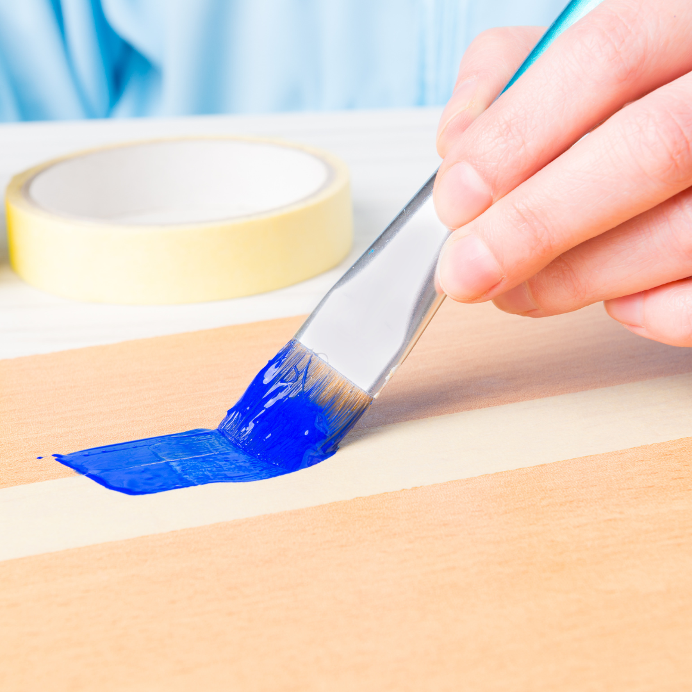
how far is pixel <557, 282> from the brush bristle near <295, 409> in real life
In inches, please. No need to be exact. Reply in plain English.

The distance is about 3 in.

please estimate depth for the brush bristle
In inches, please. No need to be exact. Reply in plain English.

Depth: 10 in.

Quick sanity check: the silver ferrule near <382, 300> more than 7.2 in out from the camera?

Yep

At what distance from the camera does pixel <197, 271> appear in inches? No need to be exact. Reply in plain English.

Approximately 13 in.

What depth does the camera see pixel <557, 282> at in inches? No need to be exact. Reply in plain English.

Somewhere near 10 in.

